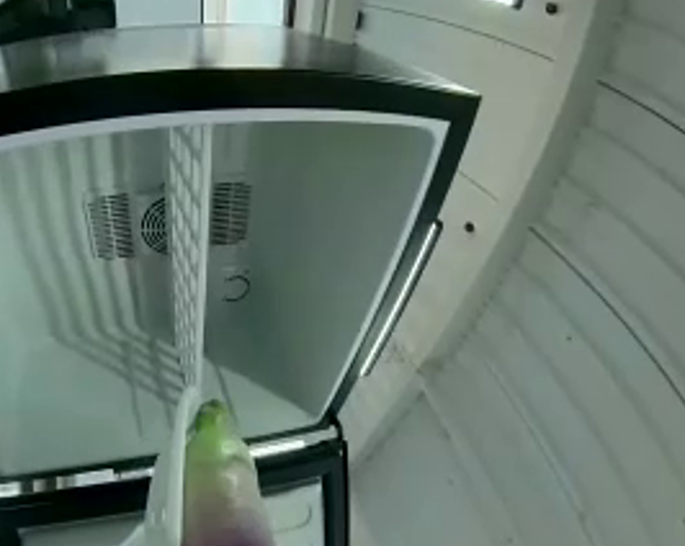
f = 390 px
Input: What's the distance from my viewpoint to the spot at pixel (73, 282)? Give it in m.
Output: The camera is 0.428 m from the spot at pixel (73, 282).
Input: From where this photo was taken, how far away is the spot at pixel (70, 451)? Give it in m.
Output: It's 0.344 m away.
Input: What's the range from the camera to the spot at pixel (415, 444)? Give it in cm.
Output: 292.5 cm.
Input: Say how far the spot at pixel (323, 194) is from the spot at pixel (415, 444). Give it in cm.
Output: Roughly 290.4 cm.
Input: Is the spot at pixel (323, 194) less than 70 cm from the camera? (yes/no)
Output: yes
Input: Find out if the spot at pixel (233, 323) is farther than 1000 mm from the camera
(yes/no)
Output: no
